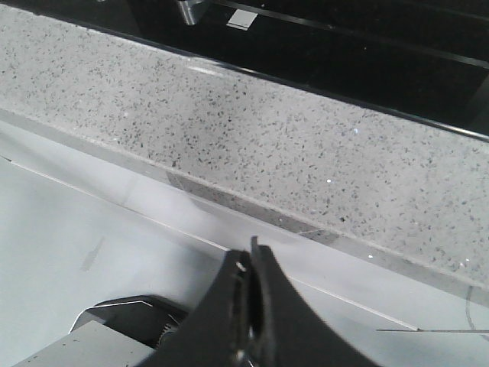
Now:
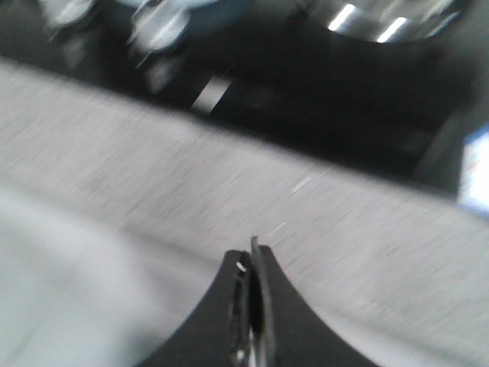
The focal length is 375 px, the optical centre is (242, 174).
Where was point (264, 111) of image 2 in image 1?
[306, 51]
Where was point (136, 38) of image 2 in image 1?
out of view
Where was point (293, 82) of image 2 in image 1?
[340, 13]
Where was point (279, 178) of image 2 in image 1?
[323, 130]
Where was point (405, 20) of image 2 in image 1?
out of view
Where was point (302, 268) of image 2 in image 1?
[348, 230]
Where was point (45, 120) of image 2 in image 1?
[73, 72]
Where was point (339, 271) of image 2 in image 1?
[389, 234]
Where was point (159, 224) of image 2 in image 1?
[196, 183]
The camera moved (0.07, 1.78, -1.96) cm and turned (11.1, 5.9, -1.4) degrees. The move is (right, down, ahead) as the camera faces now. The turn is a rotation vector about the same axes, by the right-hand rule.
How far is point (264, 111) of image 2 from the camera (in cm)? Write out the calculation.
In image 1: (306, 51)
Lens distortion: small
With the camera's turn undone = (306, 51) rotated by (-11.1, -5.9, 1.4) degrees = (267, 130)
Disparity in y = 130 - 111 = 19 px
Pixels from centre = 130 - 174 = -44 px
Depth = (focal length * move down - pixels from centre * move ahead) / disparity = (375 * 1.78 - (-44) * (-1.96)) / 19 = (667.5 - 86.24) / 19 = 581.26 / 19 = 30.6 cm
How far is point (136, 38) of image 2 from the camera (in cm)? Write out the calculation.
In image 1: out of view, so can't triangulate
Depth by eye ≈ 34.5 cm
